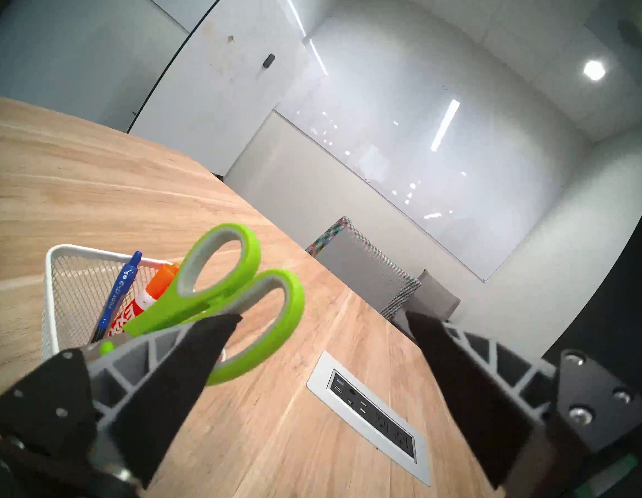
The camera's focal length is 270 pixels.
Query: How much more distant than point column 225, row 293 is point column 268, row 306 in m?
Result: 0.37m
Query: Nearer to camera: point column 361, row 6, or point column 318, row 437?
Result: Point column 318, row 437
Query: What depth would a depth sensor at the camera report for point column 500, row 133 in m?
Result: 2.31m
Query: How far away does point column 304, row 106 sit from the point where this was shot in m?
Result: 2.72m
Query: Looking at this photo, what's the depth of point column 158, row 118 in m?
Result: 1.76m
Query: How far is point column 304, row 106 from point column 225, row 293 in m?
Result: 3.01m
